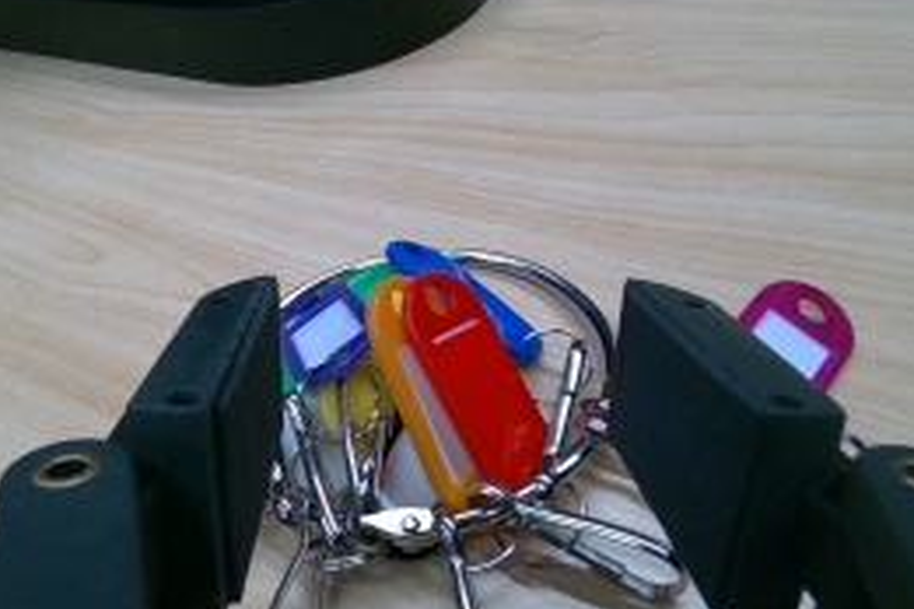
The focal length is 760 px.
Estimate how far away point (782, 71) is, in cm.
23.5
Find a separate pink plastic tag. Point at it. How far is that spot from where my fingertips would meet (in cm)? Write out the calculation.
Where the fingertips would meet: pixel (447, 355), depth ~ 11.2 cm
Separate pink plastic tag: pixel (800, 327), depth ~ 15.7 cm
Forward = object depth - fingertip depth = 15.7 - 11.2 = 4.5 cm
Right of the fingertips ~ 7.7 cm
Down from the fingertips ~ -0.3 cm
Straight-line distance = sqrt(forward**2 + right**2 + down**2) = sqrt(4.5**2 + 7.7**2 + (-0.3)**2) = 8.9 cm
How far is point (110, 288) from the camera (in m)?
0.21
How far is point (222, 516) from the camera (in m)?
0.07
